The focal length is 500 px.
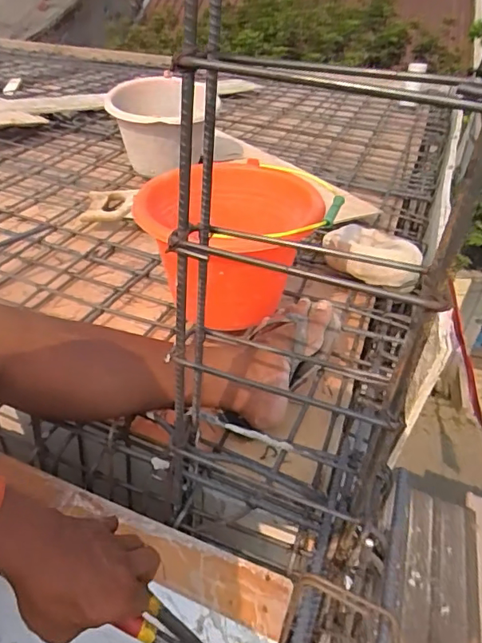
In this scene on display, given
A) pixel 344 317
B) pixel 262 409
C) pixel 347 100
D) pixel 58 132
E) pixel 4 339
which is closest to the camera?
pixel 4 339

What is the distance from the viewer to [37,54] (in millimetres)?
2162

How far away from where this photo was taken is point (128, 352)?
55.2 cm

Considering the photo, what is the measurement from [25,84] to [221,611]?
2068mm

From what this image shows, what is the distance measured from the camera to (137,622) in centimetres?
38.5

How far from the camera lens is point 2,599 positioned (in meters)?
0.477

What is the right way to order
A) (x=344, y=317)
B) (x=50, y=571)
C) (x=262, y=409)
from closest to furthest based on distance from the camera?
(x=50, y=571) → (x=262, y=409) → (x=344, y=317)

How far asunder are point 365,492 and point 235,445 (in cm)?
21.9

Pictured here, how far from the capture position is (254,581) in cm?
51.6

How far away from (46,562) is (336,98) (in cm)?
216.1

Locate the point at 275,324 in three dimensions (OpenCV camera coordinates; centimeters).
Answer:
(4.7, 0.2, 69.6)

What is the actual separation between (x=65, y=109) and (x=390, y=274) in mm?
1165

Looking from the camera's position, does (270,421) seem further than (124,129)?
No

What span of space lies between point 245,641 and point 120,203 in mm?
868

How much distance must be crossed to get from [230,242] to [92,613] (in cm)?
42.9

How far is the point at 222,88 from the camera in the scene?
6.404 feet

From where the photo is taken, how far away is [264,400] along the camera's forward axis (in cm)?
62.7

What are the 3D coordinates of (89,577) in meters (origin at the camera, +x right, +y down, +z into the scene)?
(-0.106, 0.178, 0.352)

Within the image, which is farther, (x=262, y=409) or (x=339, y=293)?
(x=339, y=293)

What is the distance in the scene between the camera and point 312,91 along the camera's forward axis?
86.25 inches

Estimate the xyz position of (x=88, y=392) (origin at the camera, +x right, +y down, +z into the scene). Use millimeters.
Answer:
(-165, 75, 531)

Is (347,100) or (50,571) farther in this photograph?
(347,100)

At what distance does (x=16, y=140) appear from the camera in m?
1.341
